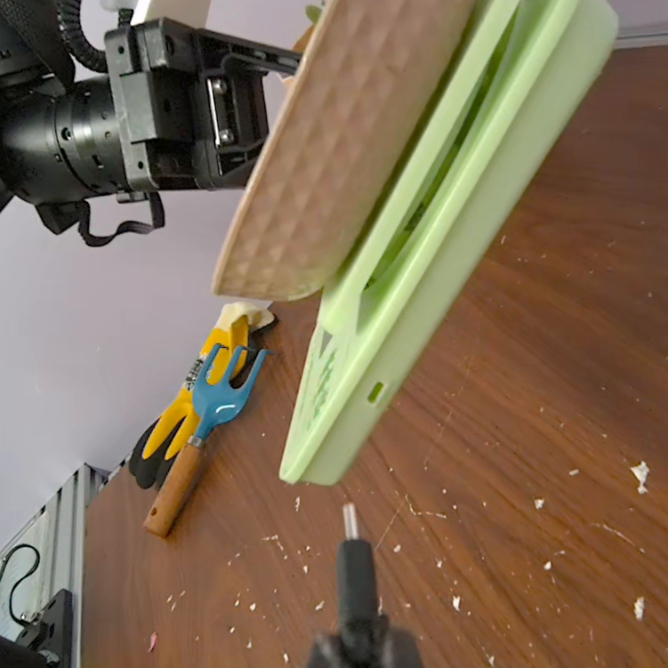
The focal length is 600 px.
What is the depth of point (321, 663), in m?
0.087
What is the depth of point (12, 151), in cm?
30.8
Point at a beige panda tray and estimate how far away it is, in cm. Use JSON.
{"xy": [389, 30], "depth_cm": 14.9}
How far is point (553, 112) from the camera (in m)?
0.158
